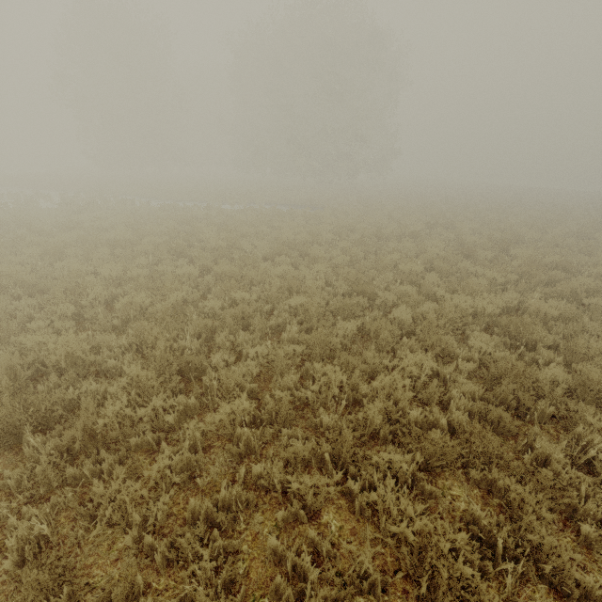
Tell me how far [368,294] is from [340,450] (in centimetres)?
486

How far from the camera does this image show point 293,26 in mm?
29438

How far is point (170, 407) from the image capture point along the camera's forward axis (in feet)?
14.1

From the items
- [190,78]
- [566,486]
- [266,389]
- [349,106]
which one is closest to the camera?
[566,486]

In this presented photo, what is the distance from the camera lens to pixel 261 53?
32.0 meters

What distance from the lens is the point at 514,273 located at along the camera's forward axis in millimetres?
9195

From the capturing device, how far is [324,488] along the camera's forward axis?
9.87 feet

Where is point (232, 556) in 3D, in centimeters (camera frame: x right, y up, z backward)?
(-65, -244, -287)

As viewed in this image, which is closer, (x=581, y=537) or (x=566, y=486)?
(x=581, y=537)

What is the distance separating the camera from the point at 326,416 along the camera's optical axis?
163 inches

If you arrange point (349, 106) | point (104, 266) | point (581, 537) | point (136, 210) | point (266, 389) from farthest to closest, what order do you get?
point (349, 106) > point (136, 210) > point (104, 266) > point (266, 389) > point (581, 537)

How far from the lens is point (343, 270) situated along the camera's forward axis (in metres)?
8.91

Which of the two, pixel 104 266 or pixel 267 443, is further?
pixel 104 266

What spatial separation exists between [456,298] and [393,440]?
4052 mm

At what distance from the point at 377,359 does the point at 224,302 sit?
3.82 metres

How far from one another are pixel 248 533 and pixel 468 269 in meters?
9.44

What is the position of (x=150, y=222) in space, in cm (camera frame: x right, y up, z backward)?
(-749, 392, -1502)

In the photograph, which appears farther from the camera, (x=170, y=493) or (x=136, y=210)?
(x=136, y=210)

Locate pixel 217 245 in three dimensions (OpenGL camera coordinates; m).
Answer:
(-3.02, 2.03, -10.91)

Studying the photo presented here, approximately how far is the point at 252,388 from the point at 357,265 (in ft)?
21.4
